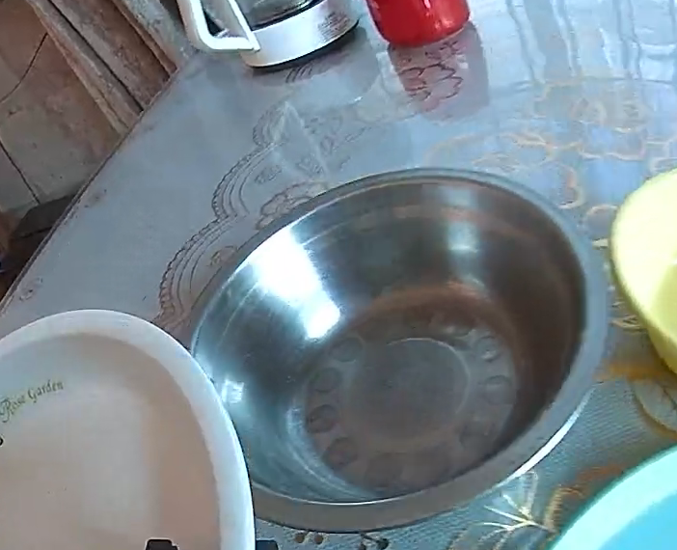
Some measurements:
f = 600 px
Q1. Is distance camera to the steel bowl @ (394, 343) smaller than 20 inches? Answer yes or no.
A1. yes

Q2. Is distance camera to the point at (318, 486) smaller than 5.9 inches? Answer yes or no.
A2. no

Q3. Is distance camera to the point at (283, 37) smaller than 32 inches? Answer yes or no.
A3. yes

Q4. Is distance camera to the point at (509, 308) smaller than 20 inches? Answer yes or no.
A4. yes

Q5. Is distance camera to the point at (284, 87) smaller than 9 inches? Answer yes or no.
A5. no

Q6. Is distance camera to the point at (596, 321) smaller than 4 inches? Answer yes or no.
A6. no

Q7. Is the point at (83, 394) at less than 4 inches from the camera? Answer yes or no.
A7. no

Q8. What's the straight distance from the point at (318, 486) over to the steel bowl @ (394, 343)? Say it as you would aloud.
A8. three inches

